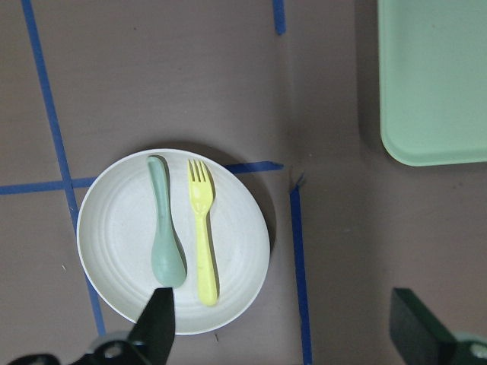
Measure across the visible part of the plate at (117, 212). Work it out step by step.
Actual span ≈ 19.8 cm
Edges: (79, 214), (267, 266)
Span in pixels = √((267 - 79)² + (266 - 214)²) = 195 px
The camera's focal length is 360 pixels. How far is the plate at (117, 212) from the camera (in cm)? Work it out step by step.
Depth = focal length · actual span / span in pixels = 360 · 19.8 / 195 = 36.6 cm
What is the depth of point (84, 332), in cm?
42.9
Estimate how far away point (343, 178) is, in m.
0.356
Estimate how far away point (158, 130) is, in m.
0.362
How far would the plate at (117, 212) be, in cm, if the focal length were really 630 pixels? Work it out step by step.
Depth = focal length · actual span / span in pixels = 630 · 19.8 / 195 = 64.0 cm
